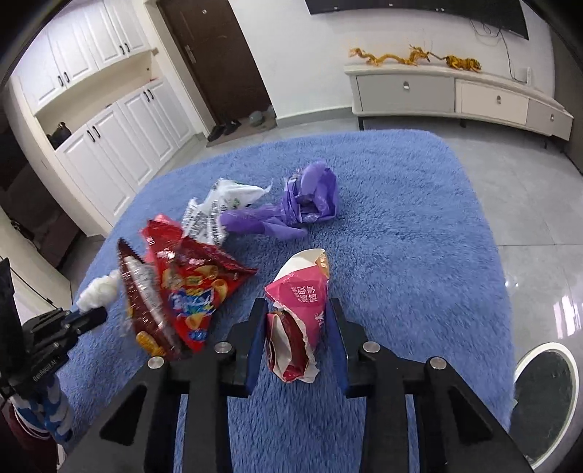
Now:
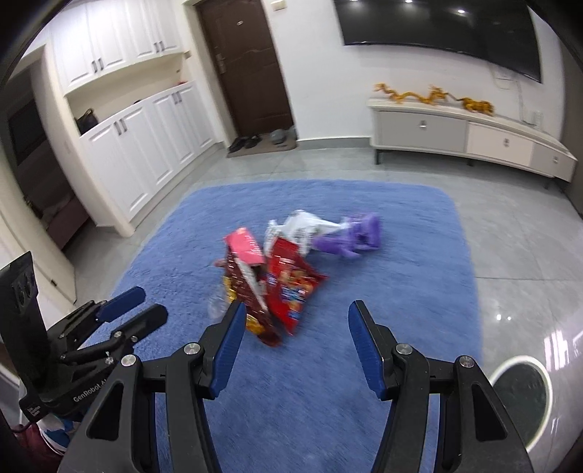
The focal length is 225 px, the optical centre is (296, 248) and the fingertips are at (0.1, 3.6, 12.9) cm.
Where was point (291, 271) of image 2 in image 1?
[186, 270]
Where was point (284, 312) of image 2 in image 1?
[184, 331]
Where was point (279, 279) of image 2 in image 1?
[163, 285]
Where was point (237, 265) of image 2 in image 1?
[127, 269]
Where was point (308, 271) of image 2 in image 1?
[223, 265]
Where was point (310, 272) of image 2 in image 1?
[226, 266]
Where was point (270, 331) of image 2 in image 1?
[173, 354]
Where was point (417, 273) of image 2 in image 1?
[405, 252]
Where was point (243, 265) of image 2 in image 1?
[137, 267]
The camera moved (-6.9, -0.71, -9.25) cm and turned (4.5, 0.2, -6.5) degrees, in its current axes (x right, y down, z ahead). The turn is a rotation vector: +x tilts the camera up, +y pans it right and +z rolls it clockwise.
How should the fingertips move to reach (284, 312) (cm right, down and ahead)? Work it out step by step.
Match in image 1: (184, 331)
Lens distortion: too large to triangulate
Depth ≈ 21.7 cm
Right of the camera ≈ -1.2 cm
Down from the camera ≈ 6.4 cm
Offset = (right, down, depth) − fingertips = (-1.2, 6.4, 21.7) − (0.1, 3.6, 12.9) = (-1.3, 2.8, 8.8) cm
Between the fingers? no
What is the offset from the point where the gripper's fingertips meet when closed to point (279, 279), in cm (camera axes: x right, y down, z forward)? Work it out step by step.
Match in image 1: (163, 285)
Lens distortion: too large to triangulate
Depth ≈ 21.2 cm
Right of the camera = (x − centre x) × depth / focal length = (279 − 296) × 21.2 / 225 = -1.6 cm
Down from the camera = (y − centre y) × depth / focal length = (279 − 248) × 21.2 / 225 = 2.9 cm
Offset = (right, down, depth) − fingertips = (-1.6, 2.9, 21.2) − (0.1, 3.6, 12.9) = (-1.7, -0.7, 8.3) cm
Between the fingers? no
